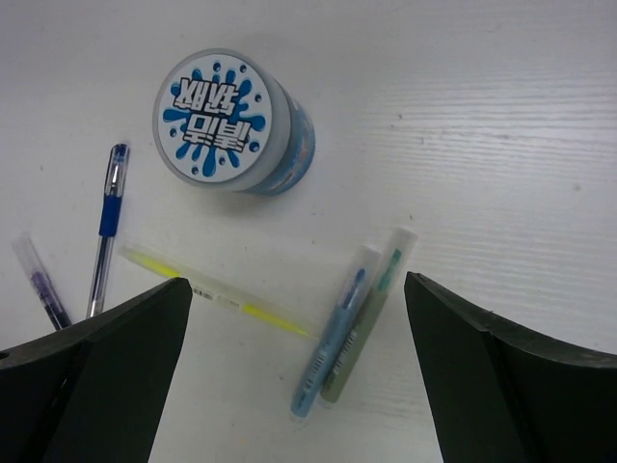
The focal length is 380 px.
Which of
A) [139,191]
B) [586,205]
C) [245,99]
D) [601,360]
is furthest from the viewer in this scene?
[139,191]

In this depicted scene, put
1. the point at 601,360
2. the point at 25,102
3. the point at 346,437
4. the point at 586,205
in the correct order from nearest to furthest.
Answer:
the point at 601,360, the point at 586,205, the point at 346,437, the point at 25,102

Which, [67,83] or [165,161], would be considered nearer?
[165,161]

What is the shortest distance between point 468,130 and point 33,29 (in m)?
0.316

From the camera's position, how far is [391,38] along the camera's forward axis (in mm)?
217

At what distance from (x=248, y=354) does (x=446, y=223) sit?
150 mm

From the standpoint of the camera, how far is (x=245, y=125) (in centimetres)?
17.0

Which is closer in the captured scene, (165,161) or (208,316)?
(165,161)

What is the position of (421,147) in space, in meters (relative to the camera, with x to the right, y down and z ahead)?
(0.063, -0.050, 0.216)

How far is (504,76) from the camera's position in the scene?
0.667 feet

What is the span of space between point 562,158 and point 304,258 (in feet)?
0.501

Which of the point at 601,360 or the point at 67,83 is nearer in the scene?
the point at 601,360

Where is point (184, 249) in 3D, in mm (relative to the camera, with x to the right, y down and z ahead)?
(-85, 10, 258)

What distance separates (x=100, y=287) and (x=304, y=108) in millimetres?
194

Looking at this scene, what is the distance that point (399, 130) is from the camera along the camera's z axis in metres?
0.219

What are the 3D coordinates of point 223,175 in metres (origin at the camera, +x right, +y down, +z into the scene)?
(-0.040, -0.027, 0.174)

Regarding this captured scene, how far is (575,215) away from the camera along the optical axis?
0.199 metres

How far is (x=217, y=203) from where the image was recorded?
25.0cm

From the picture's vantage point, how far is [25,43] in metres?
0.282

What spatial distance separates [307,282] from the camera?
9.38 inches

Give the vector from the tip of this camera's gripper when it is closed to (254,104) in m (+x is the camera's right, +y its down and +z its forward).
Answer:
(-0.019, -0.077, 0.020)

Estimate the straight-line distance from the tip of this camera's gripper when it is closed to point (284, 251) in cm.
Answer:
9.3

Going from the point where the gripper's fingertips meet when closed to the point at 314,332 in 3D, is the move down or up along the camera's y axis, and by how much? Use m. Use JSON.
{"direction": "down", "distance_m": 0.042}

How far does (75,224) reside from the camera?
0.280 m

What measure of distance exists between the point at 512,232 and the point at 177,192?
208 millimetres

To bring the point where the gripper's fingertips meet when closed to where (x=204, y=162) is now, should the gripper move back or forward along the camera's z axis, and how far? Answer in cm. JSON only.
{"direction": "forward", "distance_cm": 2.7}

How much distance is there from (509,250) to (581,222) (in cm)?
3.8
